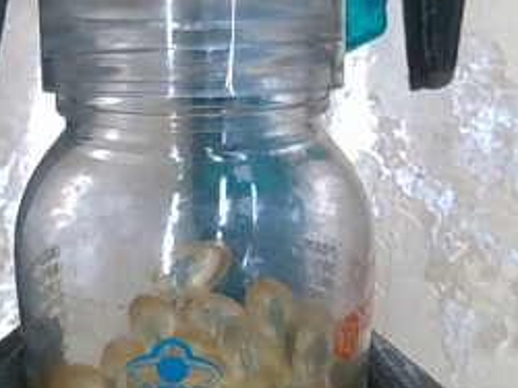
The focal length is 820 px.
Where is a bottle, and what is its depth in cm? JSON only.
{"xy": [195, 223], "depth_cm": 9.7}
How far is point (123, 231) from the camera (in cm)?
9.8
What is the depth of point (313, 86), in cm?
10.0
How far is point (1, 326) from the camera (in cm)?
28.7
